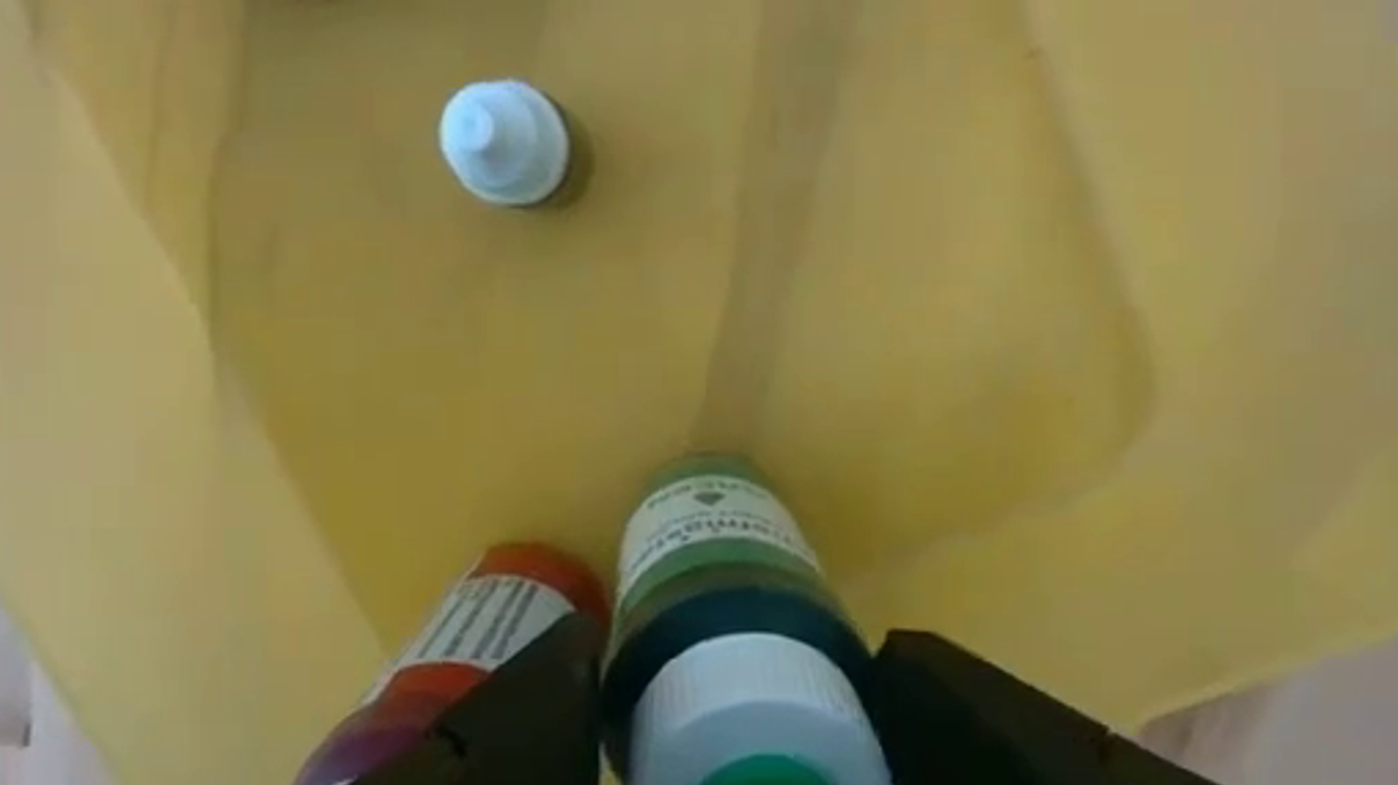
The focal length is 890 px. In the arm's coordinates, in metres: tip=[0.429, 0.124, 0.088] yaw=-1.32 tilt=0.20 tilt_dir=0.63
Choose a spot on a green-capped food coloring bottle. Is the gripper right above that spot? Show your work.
Green-capped food coloring bottle: pixel (734, 673)
Spot straight below the gripper: (751, 657)
Gap right in the picture ≈ -0.002 m
Gap up in the picture ≈ 0.005 m
Picture right, in the arm's axes = (cos(yaw), sin(yaw)) = (cos(-1.32), sin(-1.32)) = (0.248, -0.969)
Picture up, in the arm's axes = (-sin(yaw), cos(yaw)) = (0.969, 0.248)
Move = gap right · picture right + gap up · picture up = -0.002 · (0.248, -0.969) + 0.005 · (0.969, 0.248) = (0.004, 0.003) m
Goal = tip + move = (0.429, 0.124) + (0.004, 0.003) = (0.433, 0.127) m
Length of the move = √(0.004² + 0.003²) = 0.005 m
Lined up (within 0.02 m)? 0.005 < 0.02, so yes
